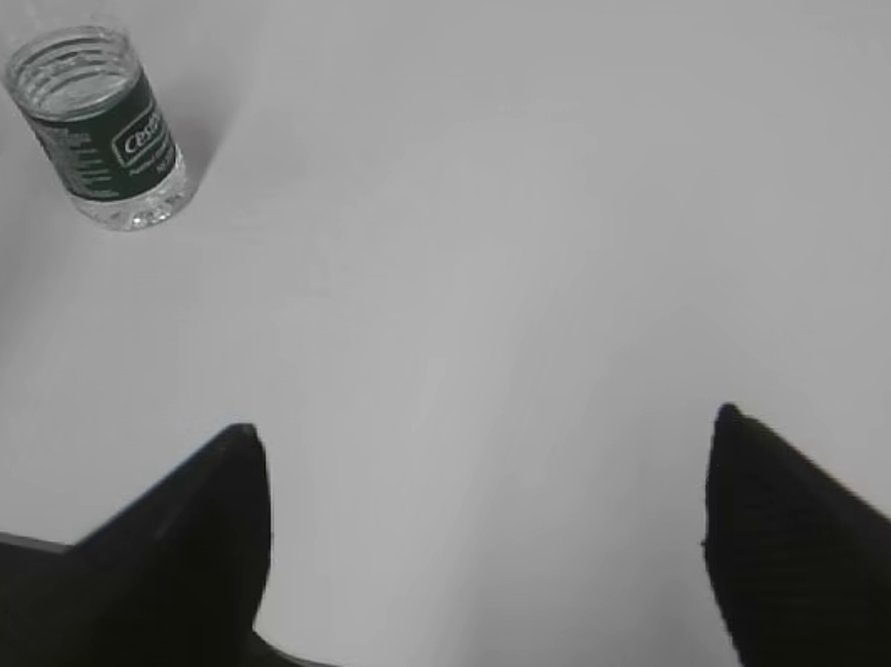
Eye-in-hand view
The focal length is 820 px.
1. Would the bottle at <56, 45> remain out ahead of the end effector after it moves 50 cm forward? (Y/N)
N.
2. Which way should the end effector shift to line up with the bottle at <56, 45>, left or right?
left
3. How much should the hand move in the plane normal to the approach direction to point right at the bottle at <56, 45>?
Left: 17.8 cm / up: 2.7 cm.
